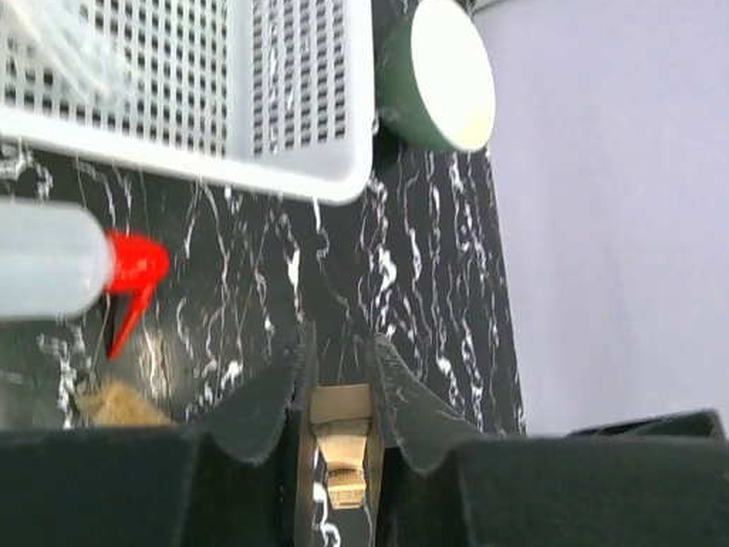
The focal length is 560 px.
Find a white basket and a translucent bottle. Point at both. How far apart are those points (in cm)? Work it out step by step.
White basket: pixel (242, 19), depth ≈ 42.5 cm
Translucent bottle: pixel (2, 257), depth ≈ 25.1 cm
Offset across the image ≈ 20.2 cm
Depth offset = 42.5 - 25.1 = 17.4 cm
Distance = √(offset across the image² + depth offset²) = √(20.2² + 17.4²) = 26.7 cm
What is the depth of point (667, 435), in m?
0.318
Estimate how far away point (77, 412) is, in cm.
31.8
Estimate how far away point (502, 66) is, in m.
0.799
